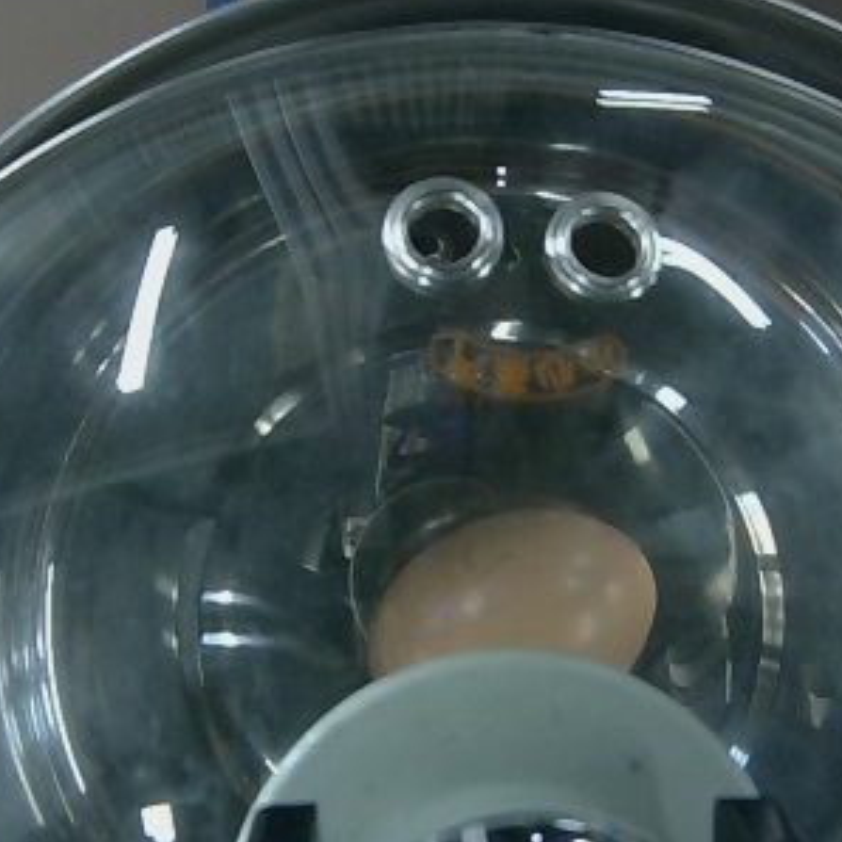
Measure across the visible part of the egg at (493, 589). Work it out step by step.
Real span ≈ 5.5 cm
Opposite edges: (383, 593), (654, 584)
Apparent span = √((654 - 383)² + (593 - 584)²) = 271 px
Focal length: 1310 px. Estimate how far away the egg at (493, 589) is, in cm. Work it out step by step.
Distance = focal length · real span / apparent span = 1310 · 5.5 / 271 = 26.6 cm
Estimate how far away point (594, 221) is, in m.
0.22
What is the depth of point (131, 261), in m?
0.20
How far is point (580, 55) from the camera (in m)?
0.19
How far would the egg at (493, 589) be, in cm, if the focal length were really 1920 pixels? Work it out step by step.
Distance = focal length · real span / apparent span = 1920 · 5.5 / 271 = 39.0 cm
